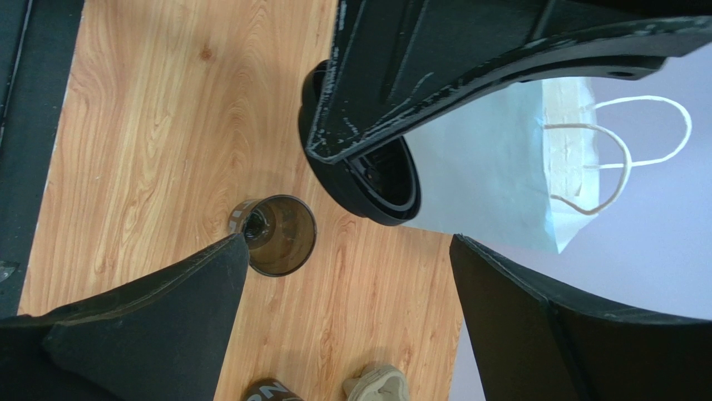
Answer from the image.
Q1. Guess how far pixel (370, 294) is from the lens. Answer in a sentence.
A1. From the lens, pixel (370, 294) is about 59.4 centimetres away.

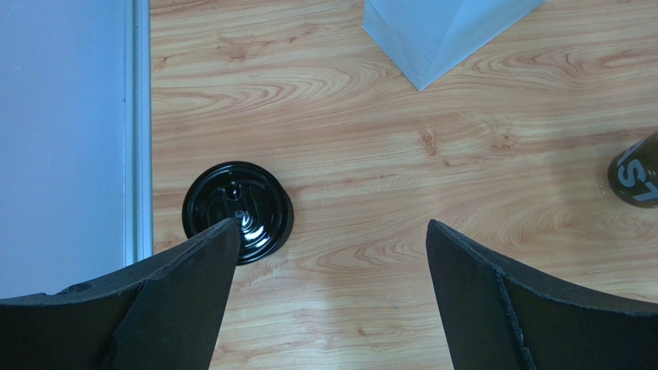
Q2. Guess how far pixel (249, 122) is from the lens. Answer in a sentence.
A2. From the lens, pixel (249, 122) is about 39.5 centimetres away.

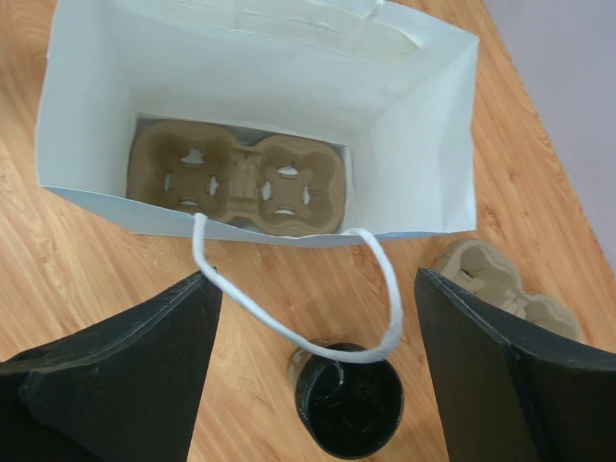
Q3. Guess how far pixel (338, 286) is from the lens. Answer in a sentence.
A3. From the lens, pixel (338, 286) is about 48.3 centimetres away.

